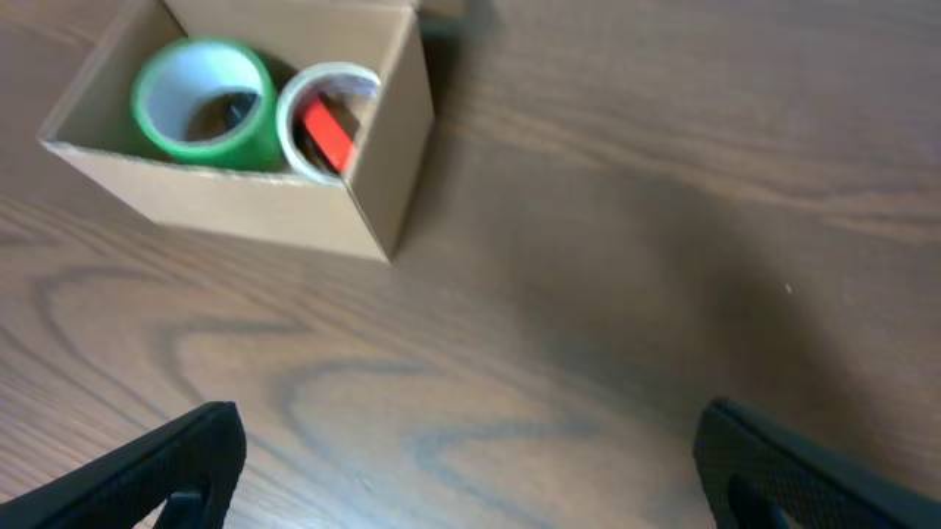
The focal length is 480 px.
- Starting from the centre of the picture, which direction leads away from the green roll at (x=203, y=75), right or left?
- Right
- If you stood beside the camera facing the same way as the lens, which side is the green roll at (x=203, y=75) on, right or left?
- Left
